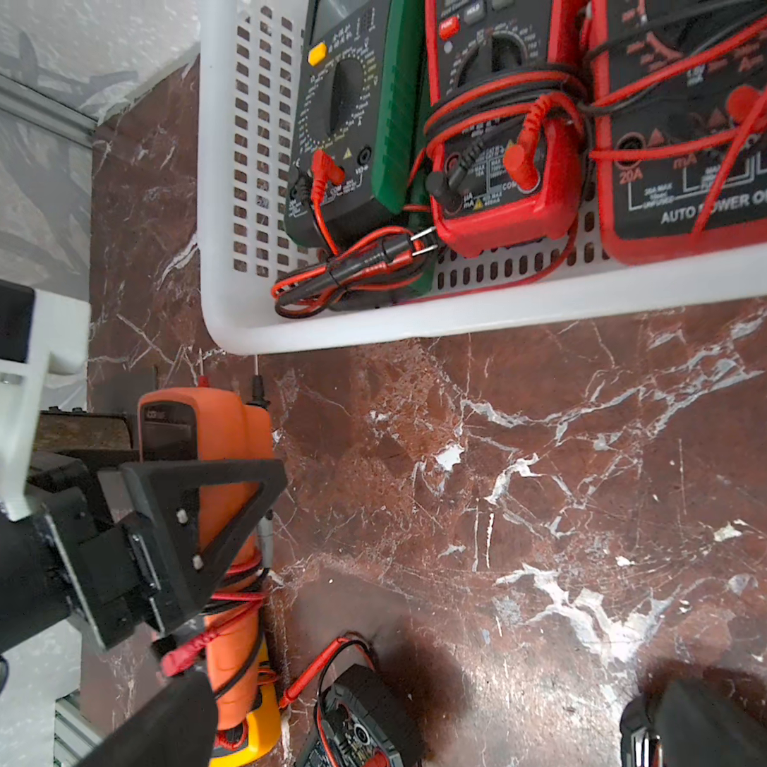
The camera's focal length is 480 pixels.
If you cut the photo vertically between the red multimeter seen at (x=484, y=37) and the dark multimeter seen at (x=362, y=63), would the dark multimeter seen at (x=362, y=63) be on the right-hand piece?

no

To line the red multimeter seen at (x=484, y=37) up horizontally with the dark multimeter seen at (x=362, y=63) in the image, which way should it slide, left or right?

left

